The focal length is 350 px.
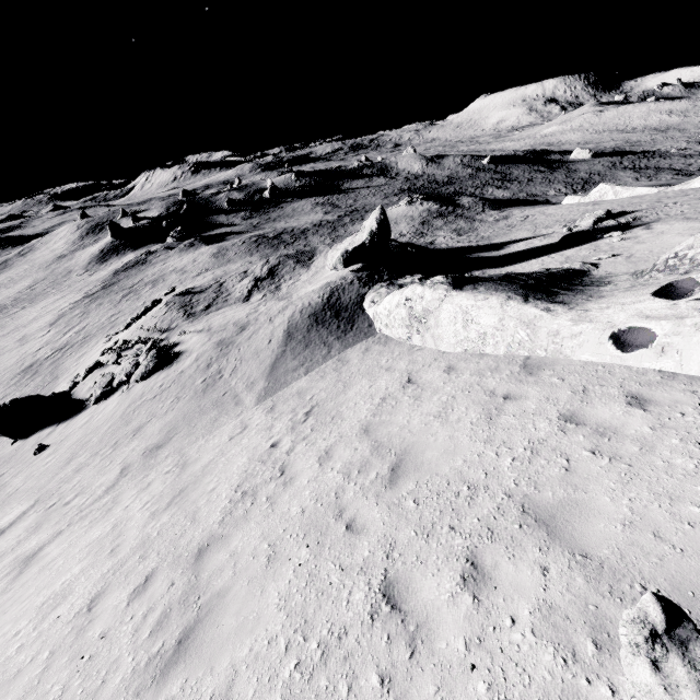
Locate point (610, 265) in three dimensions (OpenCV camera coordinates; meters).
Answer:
(10.00, -3.25, 13.42)

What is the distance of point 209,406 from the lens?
43.9ft

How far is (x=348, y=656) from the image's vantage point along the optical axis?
3.99m

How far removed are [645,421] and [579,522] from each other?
226cm

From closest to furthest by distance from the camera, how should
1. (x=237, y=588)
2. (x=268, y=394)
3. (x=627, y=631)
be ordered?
1. (x=627, y=631)
2. (x=237, y=588)
3. (x=268, y=394)

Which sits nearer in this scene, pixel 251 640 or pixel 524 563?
pixel 524 563

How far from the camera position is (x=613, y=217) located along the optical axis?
75.6 feet

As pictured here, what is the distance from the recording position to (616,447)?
5.16m

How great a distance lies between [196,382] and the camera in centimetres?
1532

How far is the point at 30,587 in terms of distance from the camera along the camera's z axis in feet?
26.0

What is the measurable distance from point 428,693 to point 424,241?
3693cm

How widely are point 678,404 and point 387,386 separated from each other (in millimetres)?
6136

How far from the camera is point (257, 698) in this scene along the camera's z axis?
13.1 ft

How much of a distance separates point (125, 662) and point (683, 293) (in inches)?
481

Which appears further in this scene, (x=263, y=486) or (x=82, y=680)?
(x=263, y=486)

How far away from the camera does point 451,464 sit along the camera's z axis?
616 centimetres

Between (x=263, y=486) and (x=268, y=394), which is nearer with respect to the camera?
(x=263, y=486)

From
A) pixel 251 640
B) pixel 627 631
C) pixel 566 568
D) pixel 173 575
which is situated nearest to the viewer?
pixel 627 631

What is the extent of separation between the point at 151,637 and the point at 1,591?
6.18 metres

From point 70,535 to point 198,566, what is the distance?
5.70 m

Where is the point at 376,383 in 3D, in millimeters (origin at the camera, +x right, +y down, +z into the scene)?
(805, 1002, 10508)

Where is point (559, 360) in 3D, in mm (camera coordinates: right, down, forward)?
(4802, 238, 8023)

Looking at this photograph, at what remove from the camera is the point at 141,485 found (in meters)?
10.5
